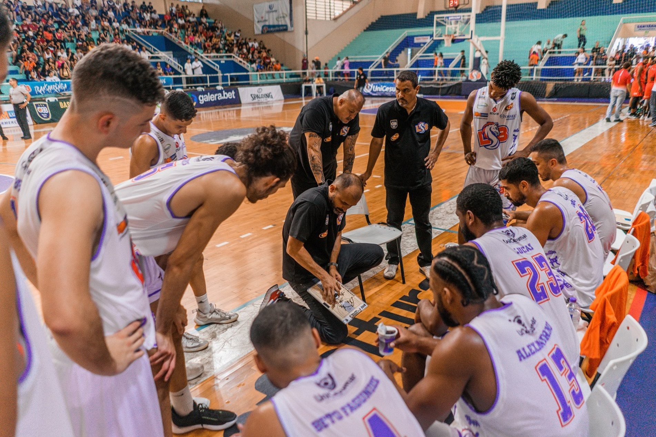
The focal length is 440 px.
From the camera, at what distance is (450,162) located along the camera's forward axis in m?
9.45

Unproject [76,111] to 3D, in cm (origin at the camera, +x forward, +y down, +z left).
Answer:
(136, -33, 78)

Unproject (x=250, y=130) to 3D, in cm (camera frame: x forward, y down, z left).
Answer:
(1325, -267, 235)

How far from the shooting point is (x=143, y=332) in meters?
1.53

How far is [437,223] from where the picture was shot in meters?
6.00

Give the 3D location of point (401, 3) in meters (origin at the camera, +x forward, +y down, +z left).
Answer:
(29.75, -14.57, -5.01)

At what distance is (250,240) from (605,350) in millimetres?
3986

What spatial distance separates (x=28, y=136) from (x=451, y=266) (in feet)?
45.8

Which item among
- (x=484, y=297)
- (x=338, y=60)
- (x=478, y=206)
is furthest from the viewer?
(x=338, y=60)

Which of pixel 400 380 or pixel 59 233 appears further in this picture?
pixel 400 380

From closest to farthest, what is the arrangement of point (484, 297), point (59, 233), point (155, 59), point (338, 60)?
1. point (59, 233)
2. point (484, 297)
3. point (155, 59)
4. point (338, 60)

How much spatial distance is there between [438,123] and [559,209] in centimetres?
198

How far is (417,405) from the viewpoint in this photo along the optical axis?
1638 mm

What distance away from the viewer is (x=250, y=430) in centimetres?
124

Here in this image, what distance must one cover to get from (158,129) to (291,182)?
156 cm

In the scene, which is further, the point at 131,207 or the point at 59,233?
the point at 131,207

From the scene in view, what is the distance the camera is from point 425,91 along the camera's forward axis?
21.3 metres

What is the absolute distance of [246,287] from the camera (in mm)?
4328

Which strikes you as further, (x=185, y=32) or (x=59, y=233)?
(x=185, y=32)

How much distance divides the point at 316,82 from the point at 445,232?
19206mm

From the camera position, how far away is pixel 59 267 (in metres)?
1.13

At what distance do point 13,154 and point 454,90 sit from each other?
17.3 metres

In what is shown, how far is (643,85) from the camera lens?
44.6ft
